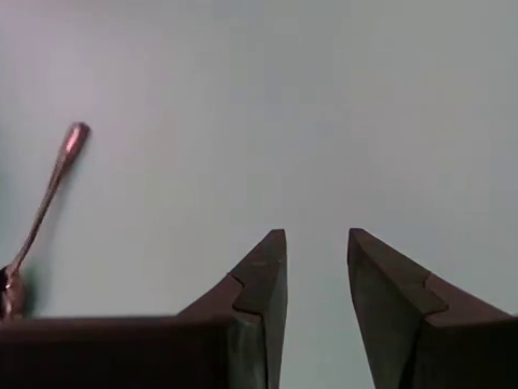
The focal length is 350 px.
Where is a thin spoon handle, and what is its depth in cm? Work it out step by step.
Pixel: (79, 131)
Edge pixels: (11, 267), (82, 123)
Span in the image = √((82 - 11)² + (267 - 123)²) = 161 px
Physical span ≈ 12.5 cm
Distance from the camera = focal length · physical span / span in the image = 350 · 12.5 / 161 = 27.2 cm
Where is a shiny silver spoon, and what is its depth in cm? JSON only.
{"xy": [7, 286], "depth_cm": 26.0}
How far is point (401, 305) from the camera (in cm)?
6.8
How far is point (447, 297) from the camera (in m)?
0.066
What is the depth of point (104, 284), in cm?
24.5
